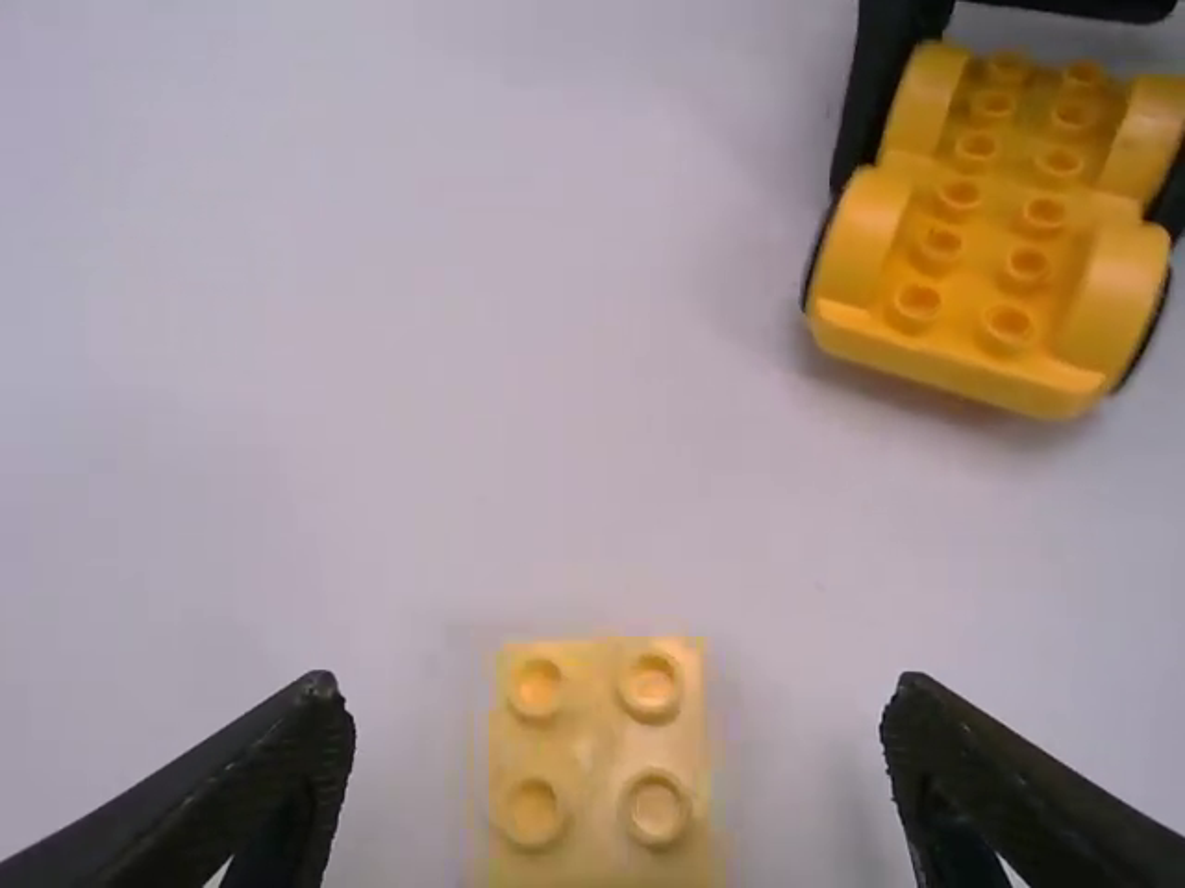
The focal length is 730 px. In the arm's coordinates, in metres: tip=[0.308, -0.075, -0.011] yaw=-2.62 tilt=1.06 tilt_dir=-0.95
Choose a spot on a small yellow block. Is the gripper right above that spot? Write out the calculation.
Small yellow block: at (602, 763)
Going straight down, the gripper lands at: (612, 713)
Offset right in the image ≈ -0.001 m
Offset up in the image ≈ -0.008 m
Image right, in the arm's axes = (cos(yaw), sin(yaw)) = (cos(-2.62), sin(-2.62)) = (-0.867, -0.498)
Image up, in the arm's axes = (-sin(yaw), cos(yaw)) = (0.498, -0.867)
Move = offset right × image right + offset up × image up = -0.001 × (-0.867, -0.498) + (-0.008) × (0.498, -0.867) = (-0.003, 0.007) m
Target = tip + move = (0.308, -0.075) + (-0.003, 0.007) = (0.305, -0.068) m
Length of the move = √((-0.003)² + 0.007²) = 0.008 m
Lined up (within 0.02 m)? 0.008 < 0.02, so yes
